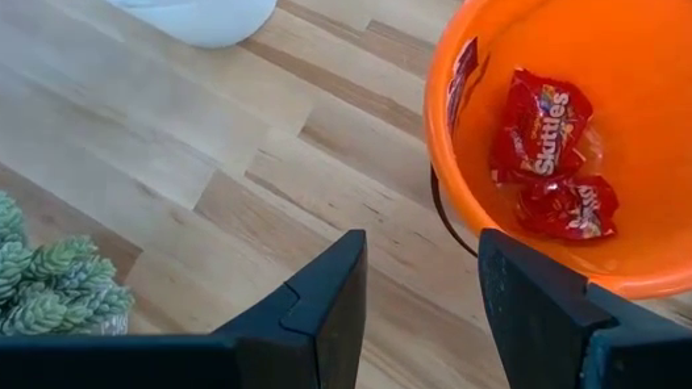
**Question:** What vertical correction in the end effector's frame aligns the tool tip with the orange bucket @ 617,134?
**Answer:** down: 0.9 inches

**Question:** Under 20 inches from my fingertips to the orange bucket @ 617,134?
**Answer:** yes

